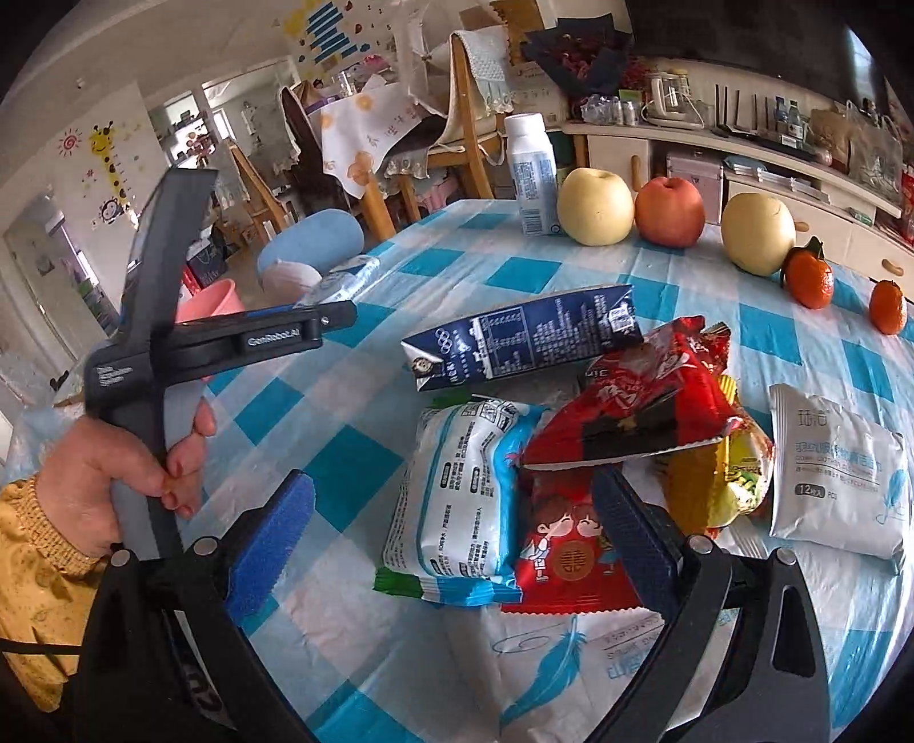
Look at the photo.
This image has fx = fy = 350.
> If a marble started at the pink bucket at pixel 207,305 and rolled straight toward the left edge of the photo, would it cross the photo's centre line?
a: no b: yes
a: no
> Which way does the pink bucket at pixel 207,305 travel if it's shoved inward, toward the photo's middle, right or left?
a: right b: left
a: right
